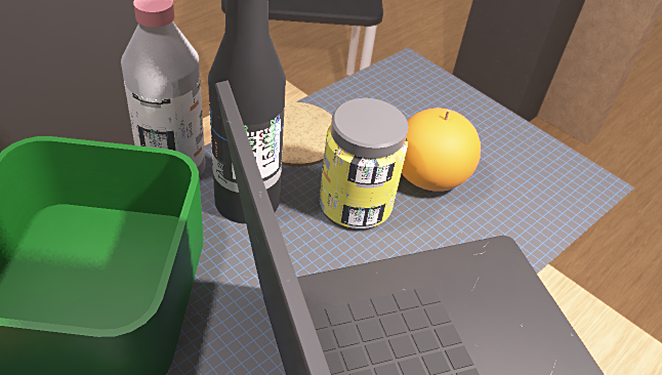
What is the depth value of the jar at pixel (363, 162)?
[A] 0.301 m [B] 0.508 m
[B] 0.508 m
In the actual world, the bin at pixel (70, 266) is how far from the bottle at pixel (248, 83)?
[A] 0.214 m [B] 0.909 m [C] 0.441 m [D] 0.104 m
[A] 0.214 m
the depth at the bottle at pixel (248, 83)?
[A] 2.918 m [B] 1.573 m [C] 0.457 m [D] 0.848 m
[C] 0.457 m
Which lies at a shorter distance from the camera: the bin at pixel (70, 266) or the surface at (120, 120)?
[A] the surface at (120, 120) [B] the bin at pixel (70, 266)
[B] the bin at pixel (70, 266)
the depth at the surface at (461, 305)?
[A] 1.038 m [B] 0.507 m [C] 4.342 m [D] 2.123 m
[B] 0.507 m
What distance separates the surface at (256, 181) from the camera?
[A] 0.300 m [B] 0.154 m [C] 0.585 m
[A] 0.300 m
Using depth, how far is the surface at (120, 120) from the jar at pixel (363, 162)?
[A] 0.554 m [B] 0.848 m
[A] 0.554 m
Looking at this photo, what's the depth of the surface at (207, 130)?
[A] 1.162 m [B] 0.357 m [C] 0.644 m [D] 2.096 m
[C] 0.644 m
